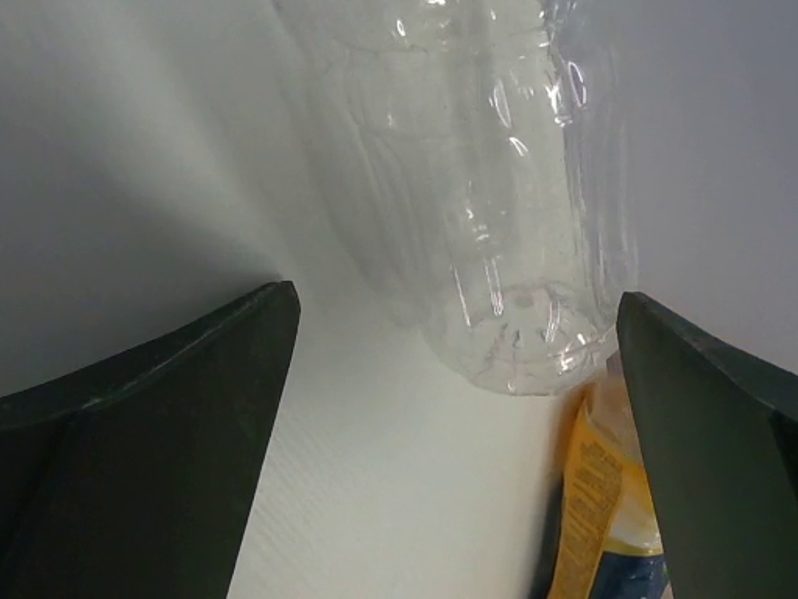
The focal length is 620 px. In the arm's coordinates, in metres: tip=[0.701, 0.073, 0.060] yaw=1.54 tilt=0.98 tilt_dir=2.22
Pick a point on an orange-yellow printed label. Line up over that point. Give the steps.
Orange-yellow printed label: pixel (603, 506)
Spot straight below the gripper: (366, 266)
Error right in the image ≈ 0.095 m
Error up in the image ≈ -0.133 m
Image right, in the arm's axes = (cos(yaw), sin(yaw)) = (cos(1.54), sin(1.54)) = (0.031, 1.000)
Image up, in the arm's axes = (-sin(yaw), cos(yaw)) = (-1.000, 0.031)
Move = error right × image right + error up × image up = 0.095 × (0.031, 1.000) + (-0.133) × (-1.000, 0.031) = (0.136, 0.091) m
New position = tip + move = (0.701, 0.073) + (0.136, 0.091) = (0.837, 0.164) m
Length of the move = √(0.136² + 0.091²) = 0.164 m
Already lined up (within 0.02 m)? 0.164 ≥ 0.02, so no
